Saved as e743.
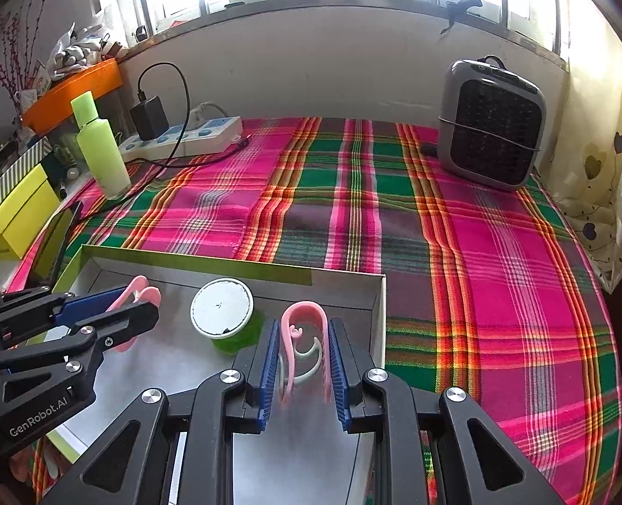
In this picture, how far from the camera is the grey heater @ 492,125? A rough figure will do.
187 millimeters
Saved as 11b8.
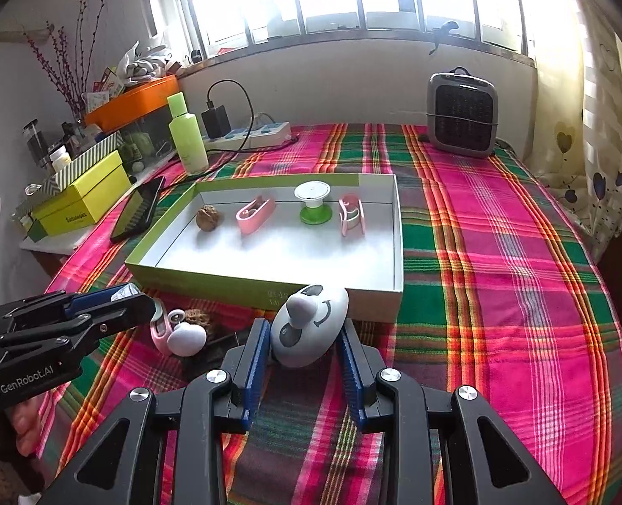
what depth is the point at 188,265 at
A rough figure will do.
241 millimeters
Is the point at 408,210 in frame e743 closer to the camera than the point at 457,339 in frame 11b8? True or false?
false
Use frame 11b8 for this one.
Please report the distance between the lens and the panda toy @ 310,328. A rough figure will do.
102 millimeters
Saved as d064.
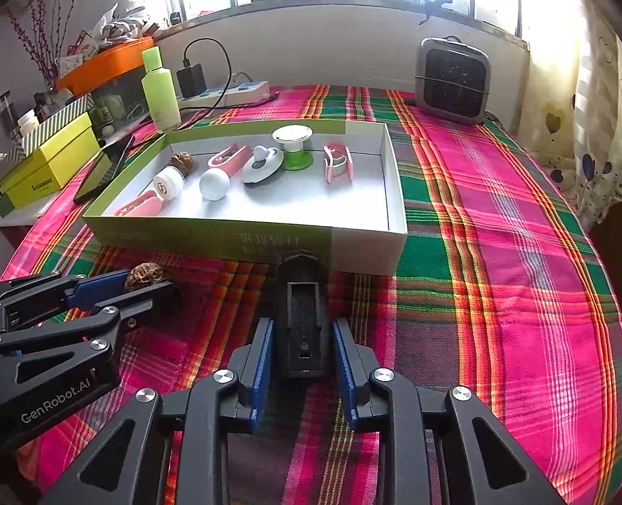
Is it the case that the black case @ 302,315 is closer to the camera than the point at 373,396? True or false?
false
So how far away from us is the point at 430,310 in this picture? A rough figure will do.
131 millimeters
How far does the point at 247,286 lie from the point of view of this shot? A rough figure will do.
148 millimeters
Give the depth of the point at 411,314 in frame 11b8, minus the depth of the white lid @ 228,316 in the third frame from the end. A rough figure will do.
52 millimeters
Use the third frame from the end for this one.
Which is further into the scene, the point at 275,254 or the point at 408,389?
the point at 275,254
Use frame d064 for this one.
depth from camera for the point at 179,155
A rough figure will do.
219 millimeters
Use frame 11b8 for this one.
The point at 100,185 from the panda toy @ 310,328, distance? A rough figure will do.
532 millimeters
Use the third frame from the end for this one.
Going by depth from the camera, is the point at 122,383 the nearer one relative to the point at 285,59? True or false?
true
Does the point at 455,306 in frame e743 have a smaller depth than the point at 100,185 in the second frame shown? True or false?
true
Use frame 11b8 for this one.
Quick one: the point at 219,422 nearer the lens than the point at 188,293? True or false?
true
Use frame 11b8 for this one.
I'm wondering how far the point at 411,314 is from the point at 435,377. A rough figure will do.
50 millimeters
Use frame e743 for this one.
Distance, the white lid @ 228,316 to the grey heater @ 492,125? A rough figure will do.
276 millimeters
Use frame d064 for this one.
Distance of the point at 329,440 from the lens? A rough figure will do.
92 millimeters
